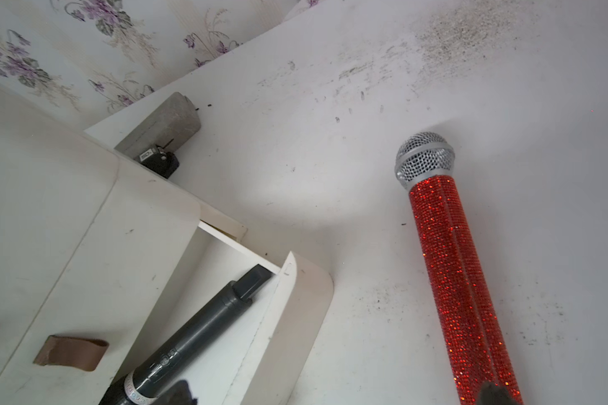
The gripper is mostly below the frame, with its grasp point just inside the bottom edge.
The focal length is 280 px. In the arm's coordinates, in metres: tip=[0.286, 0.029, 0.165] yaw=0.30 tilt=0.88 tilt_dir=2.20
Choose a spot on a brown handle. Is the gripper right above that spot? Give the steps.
Brown handle: at (65, 351)
Where the gripper would land: (401, 370)
Error right in the picture ~ -0.226 m
Error up in the picture ~ 0.011 m
Picture right, in the arm's axes = (cos(yaw), sin(yaw)) = (cos(0.30), sin(0.30)) = (0.955, 0.296)
Picture up, in the arm's axes = (-sin(yaw), cos(yaw)) = (-0.296, 0.955)
Move = error right * picture right + error up * picture up = -0.226 * (0.955, 0.296) + 0.011 * (-0.296, 0.955) = (-0.219, -0.056) m
Target = tip + move = (0.286, 0.029) + (-0.219, -0.056) = (0.067, -0.027) m
Length of the move = sqrt((-0.219)**2 + (-0.056)**2) = 0.226 m
Lined up (within 0.02 m)? 0.226 >= 0.02, so no
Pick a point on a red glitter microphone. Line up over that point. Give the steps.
Red glitter microphone: at (423, 168)
Where the gripper would land: (401, 370)
Error right in the picture ~ 0.037 m
Error up in the picture ~ 0.148 m
Picture right, in the arm's axes = (cos(yaw), sin(yaw)) = (cos(0.30), sin(0.30)) = (0.955, 0.296)
Picture up, in the arm's axes = (-sin(yaw), cos(yaw)) = (-0.296, 0.955)
Move = error right * picture right + error up * picture up = 0.037 * (0.955, 0.296) + 0.148 * (-0.296, 0.955) = (-0.008, 0.152) m
Target = tip + move = (0.286, 0.029) + (-0.008, 0.152) = (0.278, 0.181) m
Length of the move = sqrt((-0.008)**2 + 0.152**2) = 0.152 m
Lined up to begin with (within 0.02 m)? 0.152 >= 0.02, so no
